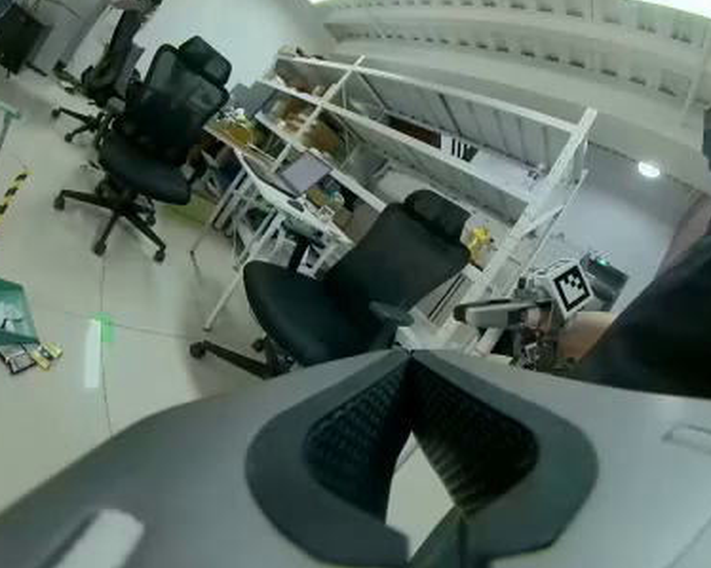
Camera-to-pixel (645, 97) range? about 3.6 feet
Which is further into the scene, pixel (405, 116) or pixel (253, 306)? pixel (405, 116)
Pixel (227, 40) to pixel (466, 179), how far? about 11.4 feet
how far away is pixel (466, 179) from the camera in this shot about 4.8 feet
What's the distance from my viewpoint to pixel (493, 14)? about 4.7 feet
Which has the lower depth value, pixel (227, 40) or pixel (261, 230)? pixel (261, 230)
